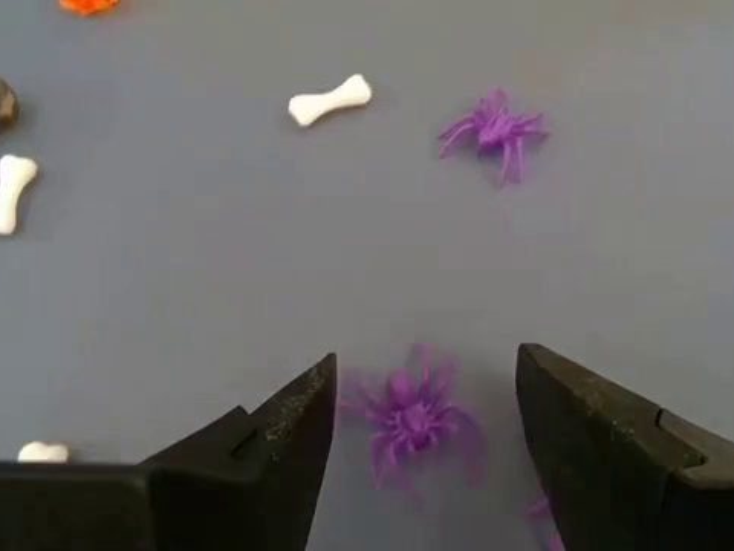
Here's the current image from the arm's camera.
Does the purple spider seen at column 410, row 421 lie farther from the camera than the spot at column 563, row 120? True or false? false
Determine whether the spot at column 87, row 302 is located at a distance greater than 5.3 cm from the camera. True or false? true
